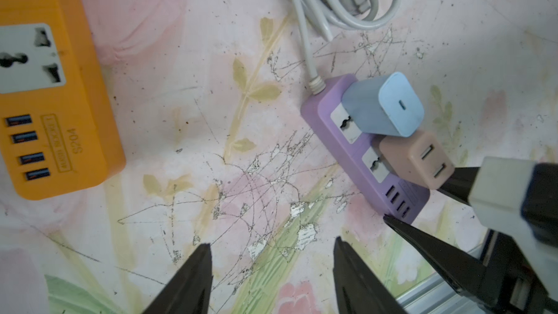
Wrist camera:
- How much do I need to move up or down, in my own frame, to center the gripper on the orange power strip near (44, 84) (m)?
- Up 0.058 meters.
- How far are the pincers' tips from the purple power strip near (375, 189) (m)?
- About 0.143 meters.
- Give me the depth of the blue charger. [m]
- About 0.146 meters.
- How far should the hand move laterally to line up with the blue charger (m)?
- Right 0.077 meters.
- how much to nudge the hand left or right for the orange power strip near (44, 84)
[m]
- Left 0.138 meters.
- Up or down, and how much, to bring the fingers in line with the blue charger in the wrist camera picture (m)?
- Up 0.039 meters.
- How much more forward travel do the fingers need to be level with the orange power strip near (44, 84) (m)?
- About 0.063 meters.
